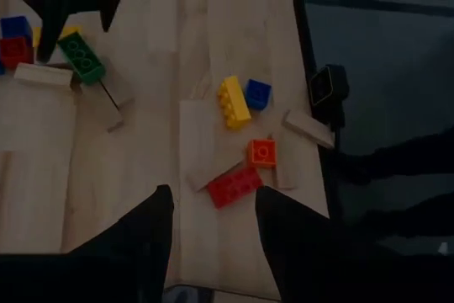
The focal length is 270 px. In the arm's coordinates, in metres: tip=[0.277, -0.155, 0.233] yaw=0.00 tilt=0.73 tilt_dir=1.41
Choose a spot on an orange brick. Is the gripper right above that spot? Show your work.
Orange brick: at (262, 154)
Where the gripper would land: (174, 240)
Gap right in the picture ≈ 0.111 m
Gap up in the picture ≈ 0.106 m
Picture right, in the arm's axes = (cos(yaw), sin(yaw)) = (cos(0.00), sin(0.00)) = (1.000, 0.000)
Picture up, in the arm's axes = (-sin(yaw), cos(yaw)) = (0.000, 1.000)
Move = gap right × picture right + gap up × picture up = 0.111 × (1.000, 0.000) + 0.106 × (0.000, 1.000) = (0.111, 0.106) m
Target = tip + move = (0.277, -0.155) + (0.111, 0.106) = (0.388, -0.049) m
Distance to move = √(0.111² + 0.106²) = 0.153 m
Lined up (within 0.02 m)? 0.153 ≥ 0.02, so no
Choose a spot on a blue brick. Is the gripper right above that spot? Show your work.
Blue brick: at (259, 89)
Where the gripper would land: (174, 240)
Gap right in the picture ≈ 0.110 m
Gap up in the picture ≈ 0.197 m
Picture right, in the arm's axes = (cos(yaw), sin(yaw)) = (cos(0.00), sin(0.00)) = (1.000, 0.000)
Picture up, in the arm's axes = (-sin(yaw), cos(yaw)) = (0.000, 1.000)
Move = gap right × picture right + gap up × picture up = 0.110 × (1.000, 0.000) + 0.197 × (0.000, 1.000) = (0.110, 0.197) m
Target = tip + move = (0.277, -0.155) + (0.110, 0.197) = (0.387, 0.042) m
Distance to move = √(0.110² + 0.197²) = 0.226 m
Lined up (within 0.02 m)? 0.226 ≥ 0.02, so no
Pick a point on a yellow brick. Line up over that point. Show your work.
Yellow brick: at (230, 97)
Where the gripper would land: (174, 240)
Gap right in the picture ≈ 0.067 m
Gap up in the picture ≈ 0.177 m
Picture right, in the arm's axes = (cos(yaw), sin(yaw)) = (cos(0.00), sin(0.00)) = (1.000, 0.000)
Picture up, in the arm's axes = (-sin(yaw), cos(yaw)) = (0.000, 1.000)
Move = gap right × picture right + gap up × picture up = 0.067 × (1.000, 0.000) + 0.177 × (0.000, 1.000) = (0.067, 0.177) m
Target = tip + move = (0.277, -0.155) + (0.067, 0.177) = (0.344, 0.022) m
Distance to move = √(0.067² + 0.177²) = 0.189 m
Lined up to begin with (within 0.02 m)? 0.189 ≥ 0.02, so no
